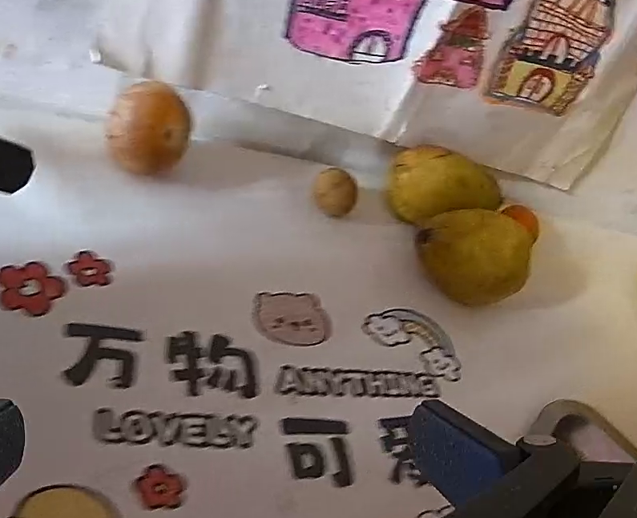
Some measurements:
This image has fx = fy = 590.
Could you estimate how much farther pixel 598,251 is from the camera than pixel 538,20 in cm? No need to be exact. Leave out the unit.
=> 12
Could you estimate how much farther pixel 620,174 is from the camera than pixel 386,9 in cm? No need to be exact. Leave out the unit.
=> 14
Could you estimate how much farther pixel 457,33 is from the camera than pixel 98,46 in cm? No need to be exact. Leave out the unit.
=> 6
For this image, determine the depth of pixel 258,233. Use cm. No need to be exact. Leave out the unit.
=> 32
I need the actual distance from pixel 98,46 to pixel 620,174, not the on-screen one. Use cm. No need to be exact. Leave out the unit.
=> 41
